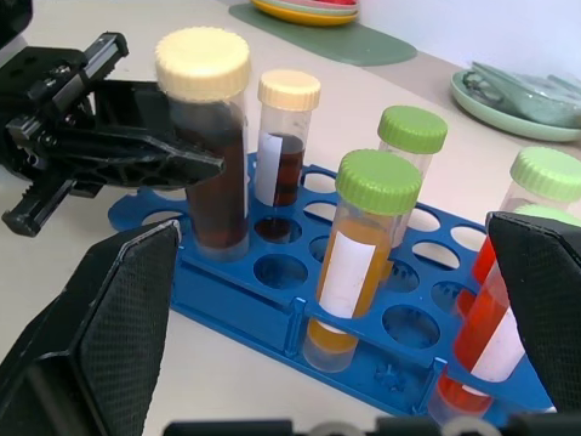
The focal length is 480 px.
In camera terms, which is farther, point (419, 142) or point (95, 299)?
point (419, 142)

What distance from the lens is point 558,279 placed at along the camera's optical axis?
7.8 cm

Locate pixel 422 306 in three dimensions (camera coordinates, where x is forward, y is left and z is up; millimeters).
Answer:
(239, -67, -45)

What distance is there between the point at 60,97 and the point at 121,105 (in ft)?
0.122

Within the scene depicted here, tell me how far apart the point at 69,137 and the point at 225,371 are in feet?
0.430

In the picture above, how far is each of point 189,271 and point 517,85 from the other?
0.488 m

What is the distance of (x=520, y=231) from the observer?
0.091 metres

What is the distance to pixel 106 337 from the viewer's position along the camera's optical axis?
0.223 ft

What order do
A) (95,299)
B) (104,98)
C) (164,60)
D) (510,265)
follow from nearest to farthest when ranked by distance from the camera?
1. (95,299)
2. (510,265)
3. (164,60)
4. (104,98)

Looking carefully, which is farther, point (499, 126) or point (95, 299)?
point (499, 126)

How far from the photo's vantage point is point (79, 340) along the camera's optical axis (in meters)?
0.062

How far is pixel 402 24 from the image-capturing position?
2.645ft

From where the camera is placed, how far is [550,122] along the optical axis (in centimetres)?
53.8

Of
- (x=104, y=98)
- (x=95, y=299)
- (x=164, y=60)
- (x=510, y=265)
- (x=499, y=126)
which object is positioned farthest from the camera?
(x=499, y=126)

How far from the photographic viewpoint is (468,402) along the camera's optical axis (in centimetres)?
21.3

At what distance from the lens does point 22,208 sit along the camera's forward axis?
0.623ft

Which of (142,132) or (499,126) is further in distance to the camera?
(499,126)

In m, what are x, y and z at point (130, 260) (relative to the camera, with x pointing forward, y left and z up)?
(0.079, 0.026, -0.007)

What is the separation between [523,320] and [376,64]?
662 mm

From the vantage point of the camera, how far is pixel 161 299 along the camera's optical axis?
0.093 m

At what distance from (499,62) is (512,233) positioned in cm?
71.2

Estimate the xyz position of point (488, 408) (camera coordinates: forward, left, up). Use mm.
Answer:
(214, -90, -87)

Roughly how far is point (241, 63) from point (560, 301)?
0.475ft
